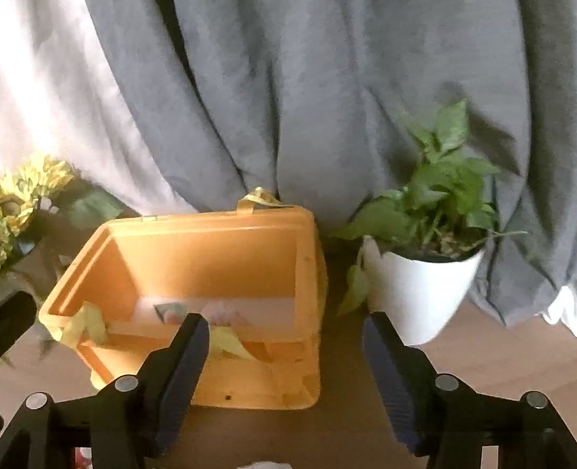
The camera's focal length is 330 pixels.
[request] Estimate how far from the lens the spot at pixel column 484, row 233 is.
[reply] 11.5 in.
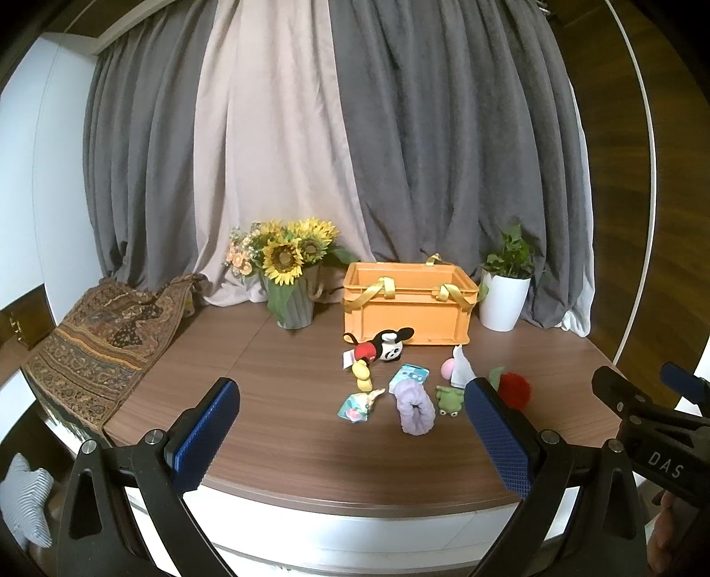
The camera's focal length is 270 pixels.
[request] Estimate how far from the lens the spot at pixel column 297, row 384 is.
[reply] 19.1 in.
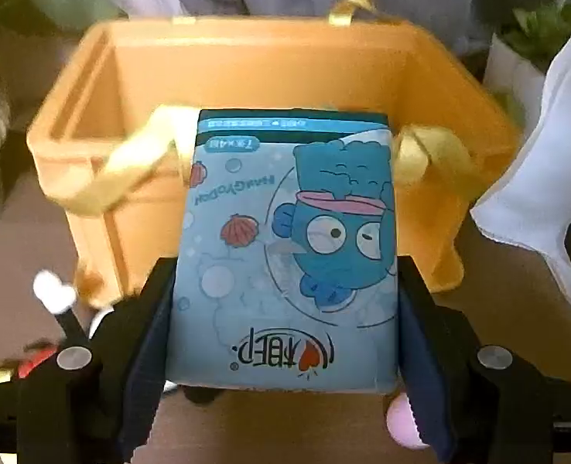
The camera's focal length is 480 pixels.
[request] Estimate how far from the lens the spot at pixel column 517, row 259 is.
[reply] 14.8 in.
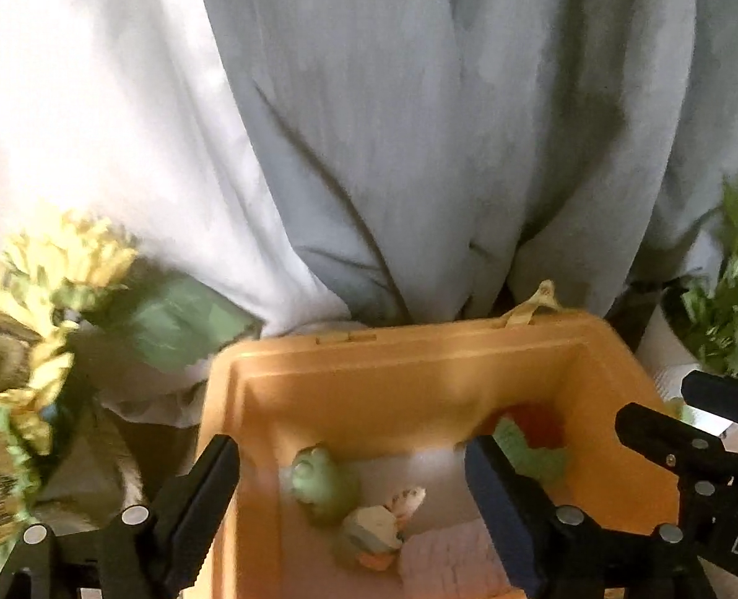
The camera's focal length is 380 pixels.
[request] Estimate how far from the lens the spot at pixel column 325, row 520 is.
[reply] 9.7 in.
